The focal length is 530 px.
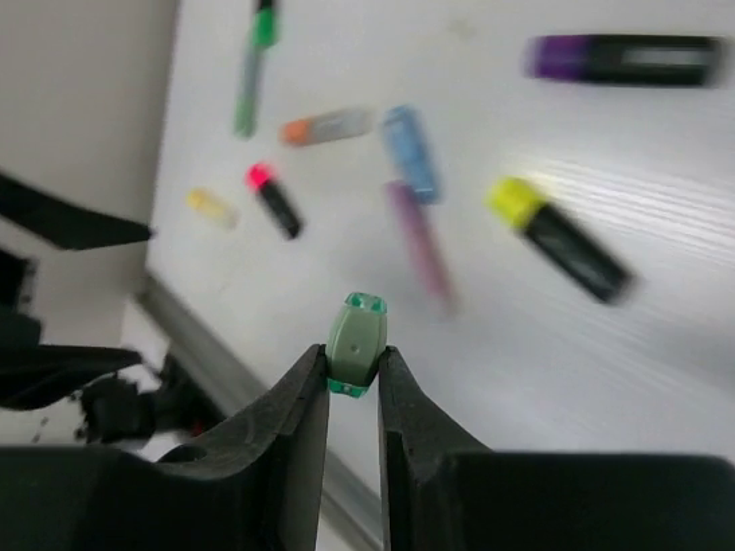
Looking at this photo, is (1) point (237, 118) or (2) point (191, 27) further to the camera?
(2) point (191, 27)

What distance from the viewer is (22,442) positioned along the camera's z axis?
0.572 m

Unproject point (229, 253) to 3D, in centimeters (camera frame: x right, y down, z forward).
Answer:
(-17.2, -2.7, 66.0)

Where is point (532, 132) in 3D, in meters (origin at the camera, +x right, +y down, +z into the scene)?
(0.109, -0.094, 0.348)

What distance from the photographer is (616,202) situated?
0.308 metres

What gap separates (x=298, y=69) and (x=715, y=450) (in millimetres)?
482

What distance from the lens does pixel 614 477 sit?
0.033m

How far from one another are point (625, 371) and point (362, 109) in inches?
12.06

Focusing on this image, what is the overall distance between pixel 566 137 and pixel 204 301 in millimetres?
527

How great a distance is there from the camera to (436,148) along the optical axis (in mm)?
410

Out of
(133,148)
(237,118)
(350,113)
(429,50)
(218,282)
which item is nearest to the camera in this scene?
(429,50)

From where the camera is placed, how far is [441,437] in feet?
0.272

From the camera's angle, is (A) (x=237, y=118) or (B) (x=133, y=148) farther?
(B) (x=133, y=148)

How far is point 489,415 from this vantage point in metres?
0.373

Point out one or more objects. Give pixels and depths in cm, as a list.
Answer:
- pale green marker [359, 340]: 13.7 cm

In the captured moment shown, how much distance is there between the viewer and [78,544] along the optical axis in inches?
1.21

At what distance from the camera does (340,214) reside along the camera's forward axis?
497 mm

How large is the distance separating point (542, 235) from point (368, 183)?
0.609ft
